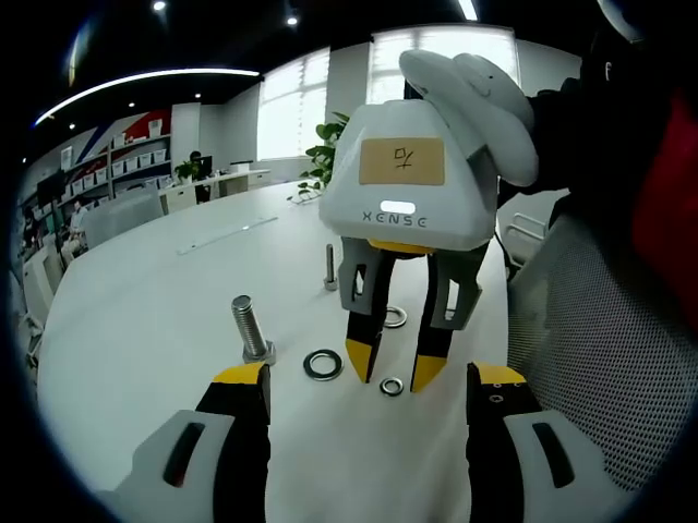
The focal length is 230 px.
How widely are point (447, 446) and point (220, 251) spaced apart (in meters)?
0.47

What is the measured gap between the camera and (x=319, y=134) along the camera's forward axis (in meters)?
0.82

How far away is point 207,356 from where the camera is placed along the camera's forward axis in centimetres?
17.9

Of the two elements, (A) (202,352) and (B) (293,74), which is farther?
(B) (293,74)

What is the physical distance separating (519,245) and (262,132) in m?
4.44

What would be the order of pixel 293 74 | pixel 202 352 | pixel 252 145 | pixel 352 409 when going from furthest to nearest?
pixel 252 145, pixel 293 74, pixel 202 352, pixel 352 409

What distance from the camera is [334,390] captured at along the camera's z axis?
168mm

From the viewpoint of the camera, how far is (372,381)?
178mm

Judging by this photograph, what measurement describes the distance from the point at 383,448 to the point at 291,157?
12.879 feet

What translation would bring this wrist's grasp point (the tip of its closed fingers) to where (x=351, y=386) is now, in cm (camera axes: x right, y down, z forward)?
(-1.1, 4.1, 5.8)

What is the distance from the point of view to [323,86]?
267.3 centimetres

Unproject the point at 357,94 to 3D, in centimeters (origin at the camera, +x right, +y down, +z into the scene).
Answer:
(-5.0, -224.4, 238.9)

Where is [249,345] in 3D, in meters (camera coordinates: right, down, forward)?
(-0.095, 0.068, 0.172)

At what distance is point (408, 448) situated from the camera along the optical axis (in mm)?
123

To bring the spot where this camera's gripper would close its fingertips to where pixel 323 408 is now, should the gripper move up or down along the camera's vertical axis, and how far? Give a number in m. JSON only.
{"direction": "down", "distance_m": 0.051}

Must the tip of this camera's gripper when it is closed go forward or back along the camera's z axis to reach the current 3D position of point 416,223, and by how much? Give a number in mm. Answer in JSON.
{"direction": "back", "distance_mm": 54}

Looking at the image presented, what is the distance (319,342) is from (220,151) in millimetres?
6141

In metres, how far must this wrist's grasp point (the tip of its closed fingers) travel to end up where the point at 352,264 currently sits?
0.07

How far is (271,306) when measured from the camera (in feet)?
0.86

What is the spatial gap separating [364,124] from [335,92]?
3.44 metres

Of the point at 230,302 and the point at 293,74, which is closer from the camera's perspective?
the point at 230,302

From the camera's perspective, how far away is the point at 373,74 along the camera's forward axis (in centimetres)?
219.3

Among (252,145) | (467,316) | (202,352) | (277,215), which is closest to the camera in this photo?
(467,316)

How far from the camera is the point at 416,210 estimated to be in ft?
0.20

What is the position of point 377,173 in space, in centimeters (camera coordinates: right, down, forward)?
(0.5, -2.7, 6.3)

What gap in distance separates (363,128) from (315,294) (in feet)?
0.80

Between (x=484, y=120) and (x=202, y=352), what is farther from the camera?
(x=202, y=352)
